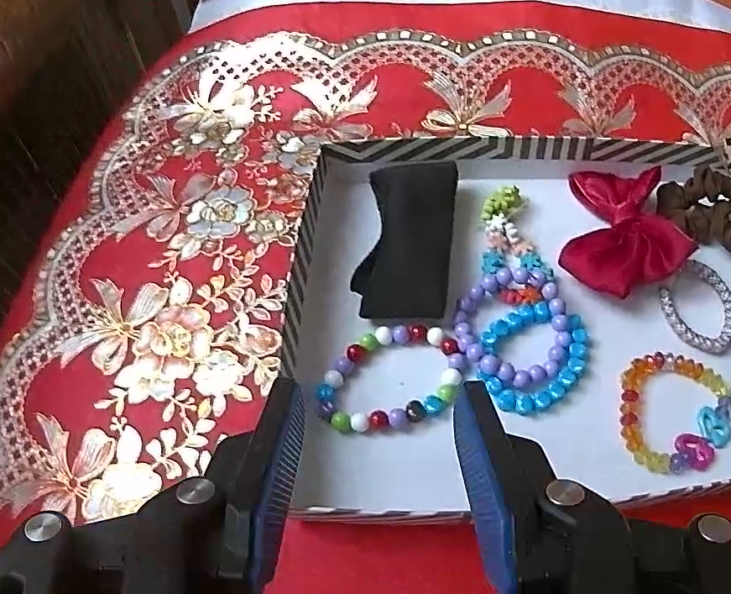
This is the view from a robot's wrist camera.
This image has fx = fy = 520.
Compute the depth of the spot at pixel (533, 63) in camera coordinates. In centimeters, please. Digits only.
37.5
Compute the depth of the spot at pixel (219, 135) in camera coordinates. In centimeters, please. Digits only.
40.2
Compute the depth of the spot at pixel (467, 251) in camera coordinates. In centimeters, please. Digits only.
30.6
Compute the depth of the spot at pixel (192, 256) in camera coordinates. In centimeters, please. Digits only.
32.9
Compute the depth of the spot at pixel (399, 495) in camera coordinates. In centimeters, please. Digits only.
23.0
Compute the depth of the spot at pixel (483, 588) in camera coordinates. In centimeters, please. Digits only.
20.3
